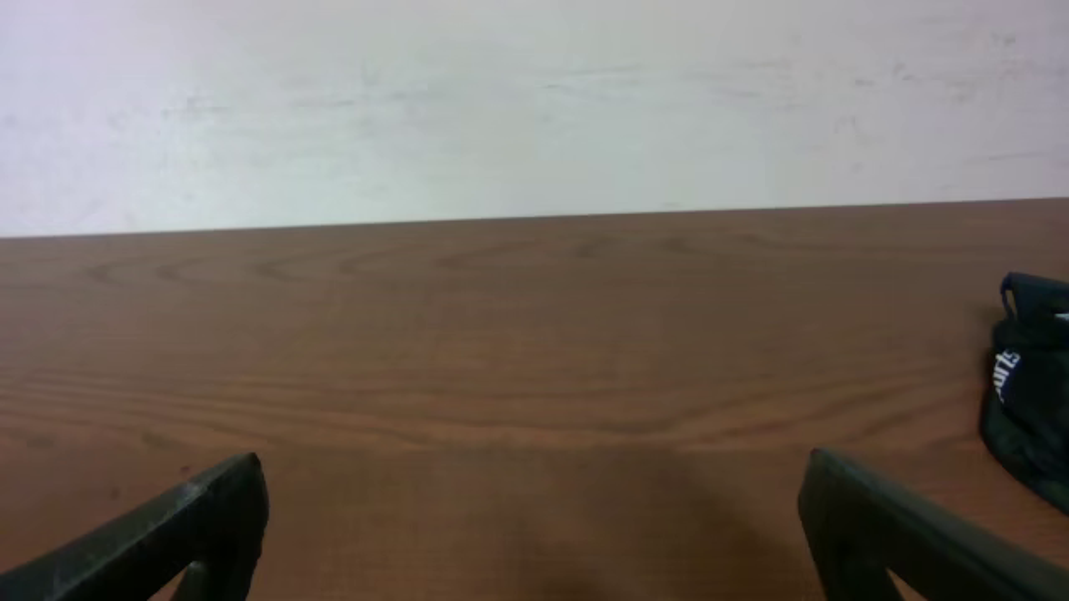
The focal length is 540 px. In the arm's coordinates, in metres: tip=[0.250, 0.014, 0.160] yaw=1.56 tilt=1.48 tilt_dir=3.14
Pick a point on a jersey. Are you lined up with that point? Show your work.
Jersey: pixel (1039, 398)
Spot straight below the gripper: below the image
Offset right in the image ≈ 0.259 m
Offset up in the image ≈ 0.160 m
Image right, in the arm's axes = (cos(yaw), sin(yaw)) = (cos(1.56), sin(1.56)) = (0.011, 1.000)
Image up, in the arm's axes = (-sin(yaw), cos(yaw)) = (-1.000, 0.011)
Move = offset right × image right + offset up × image up = 0.259 × (0.011, 1.000) + 0.160 × (-1.000, 0.011) = (-0.157, 0.261) m
Target = tip + move = (0.250, 0.014) + (-0.157, 0.261) = (0.093, 0.275) m
Distance to move = √((-0.157)² + 0.261²) = 0.305 m
Lined up (within 0.02 m)? 0.305 ≥ 0.02, so no
